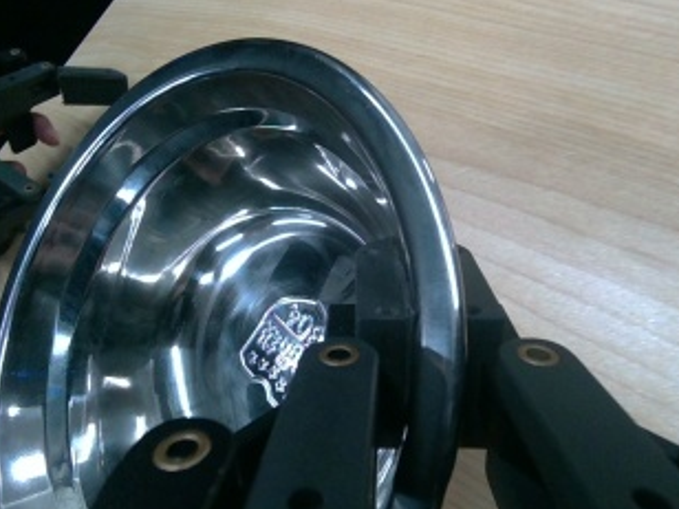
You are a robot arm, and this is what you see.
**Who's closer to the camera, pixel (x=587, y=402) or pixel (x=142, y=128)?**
pixel (x=587, y=402)

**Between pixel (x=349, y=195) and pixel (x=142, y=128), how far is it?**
7.2 centimeters

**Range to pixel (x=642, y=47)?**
15.6 centimeters

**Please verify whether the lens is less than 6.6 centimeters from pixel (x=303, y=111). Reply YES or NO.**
NO

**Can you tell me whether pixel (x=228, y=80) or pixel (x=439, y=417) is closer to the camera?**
pixel (x=439, y=417)

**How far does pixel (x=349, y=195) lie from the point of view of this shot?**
14.2 centimeters

